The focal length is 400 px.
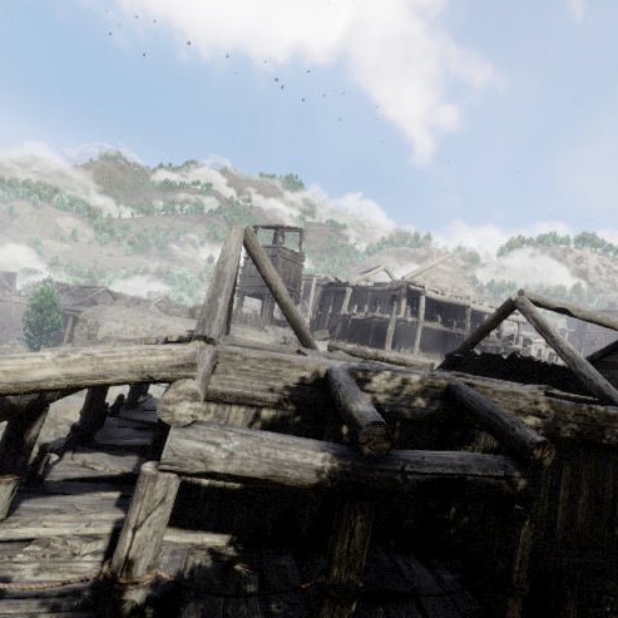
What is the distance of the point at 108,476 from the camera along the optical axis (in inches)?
322

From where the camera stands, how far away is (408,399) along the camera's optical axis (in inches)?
272

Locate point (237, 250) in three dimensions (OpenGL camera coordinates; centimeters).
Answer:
(-170, 140, -1017)

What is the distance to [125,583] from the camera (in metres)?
3.90

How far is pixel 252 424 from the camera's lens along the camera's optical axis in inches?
257

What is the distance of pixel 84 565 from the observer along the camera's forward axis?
220 inches

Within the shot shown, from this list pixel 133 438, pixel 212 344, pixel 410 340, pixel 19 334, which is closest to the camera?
pixel 212 344

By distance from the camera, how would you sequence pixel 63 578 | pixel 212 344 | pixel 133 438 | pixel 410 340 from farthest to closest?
pixel 410 340, pixel 133 438, pixel 212 344, pixel 63 578

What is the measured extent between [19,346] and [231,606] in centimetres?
5308

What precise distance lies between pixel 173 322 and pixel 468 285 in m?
23.1

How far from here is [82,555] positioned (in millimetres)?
5778

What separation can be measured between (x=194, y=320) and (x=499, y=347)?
23.3 metres

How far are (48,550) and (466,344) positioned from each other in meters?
13.6

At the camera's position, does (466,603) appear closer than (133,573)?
No

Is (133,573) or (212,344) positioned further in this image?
(212,344)

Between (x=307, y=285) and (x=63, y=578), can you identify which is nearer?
(x=63, y=578)

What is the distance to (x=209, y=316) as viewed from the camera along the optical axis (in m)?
7.43

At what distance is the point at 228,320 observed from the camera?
47.7ft

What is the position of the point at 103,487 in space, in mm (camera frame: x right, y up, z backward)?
(-3929, -3464, -7892)

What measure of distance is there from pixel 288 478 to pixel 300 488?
220 millimetres

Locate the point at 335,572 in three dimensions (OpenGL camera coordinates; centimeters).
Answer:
(30, -300, -434)

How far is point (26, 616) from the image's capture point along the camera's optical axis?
13.9 feet

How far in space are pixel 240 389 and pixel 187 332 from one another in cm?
498
